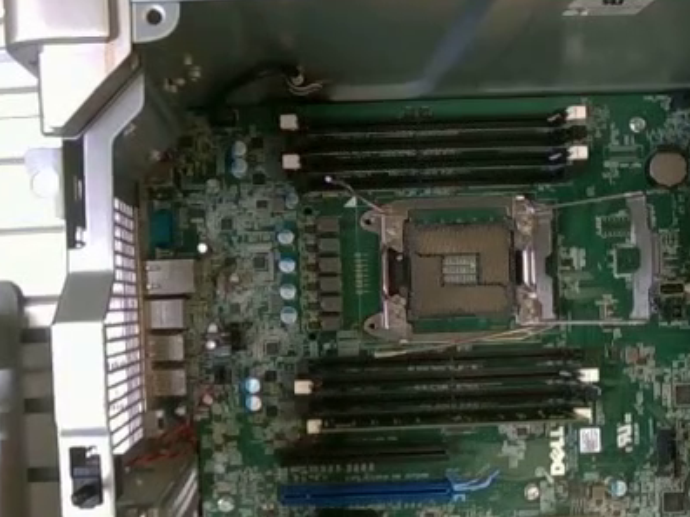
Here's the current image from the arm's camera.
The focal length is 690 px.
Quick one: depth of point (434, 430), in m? about 0.363 metres
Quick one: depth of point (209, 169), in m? about 0.366 metres
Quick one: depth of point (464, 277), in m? about 0.369 metres
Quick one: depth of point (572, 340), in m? about 0.372 metres
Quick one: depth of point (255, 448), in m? about 0.356 metres
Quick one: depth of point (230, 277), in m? about 0.355 metres
